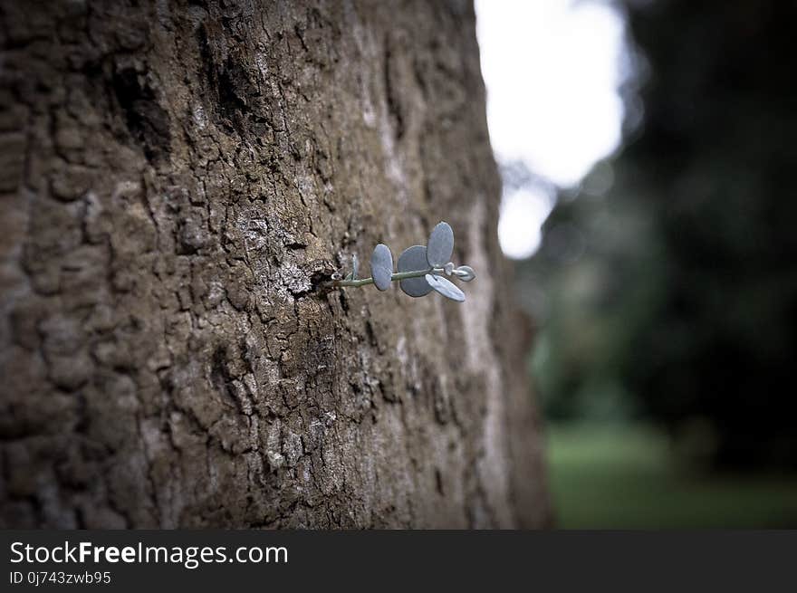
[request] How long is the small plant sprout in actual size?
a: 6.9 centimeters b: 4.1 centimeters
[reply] a
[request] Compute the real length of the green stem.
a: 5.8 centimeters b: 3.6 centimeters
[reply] a
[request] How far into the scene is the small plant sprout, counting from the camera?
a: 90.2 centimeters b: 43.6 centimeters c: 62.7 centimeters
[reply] b
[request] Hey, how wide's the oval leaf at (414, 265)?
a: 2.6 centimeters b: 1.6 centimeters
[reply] b
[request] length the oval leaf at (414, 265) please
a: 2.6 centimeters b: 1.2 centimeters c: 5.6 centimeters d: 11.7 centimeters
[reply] a
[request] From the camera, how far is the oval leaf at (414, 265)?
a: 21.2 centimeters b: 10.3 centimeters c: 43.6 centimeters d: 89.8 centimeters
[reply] c
